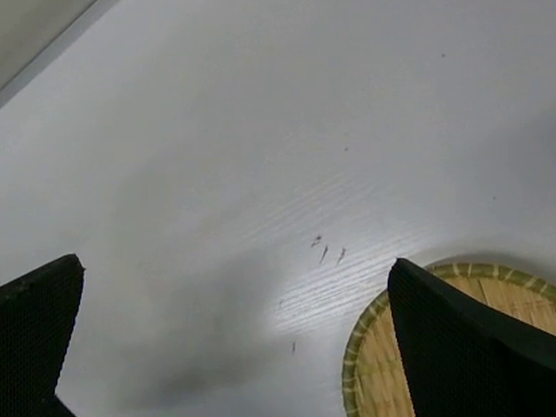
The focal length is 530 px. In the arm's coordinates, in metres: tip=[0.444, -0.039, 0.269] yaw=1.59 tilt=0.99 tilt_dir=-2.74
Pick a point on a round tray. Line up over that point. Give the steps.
Round tray: pixel (377, 400)
Going straight down, the gripper lands at: (426, 235)
Error right in the image ~ -0.030 m
Error up in the image ~ -0.116 m
Image right, in the arm's axes = (cos(yaw), sin(yaw)) = (cos(1.59), sin(1.59)) = (-0.019, 1.000)
Image up, in the arm's axes = (-sin(yaw), cos(yaw)) = (-1.000, -0.019)
Move = error right * image right + error up * image up = -0.030 * (-0.019, 1.000) + (-0.116) * (-1.000, -0.019) = (0.117, -0.028) m
Target = tip + move = (0.444, -0.039) + (0.117, -0.028) = (0.561, -0.067) m
Length of the move = sqrt(0.117**2 + (-0.028)**2) = 0.120 m
Lined up before the move (within 0.02 m)? 0.120 >= 0.02, so no
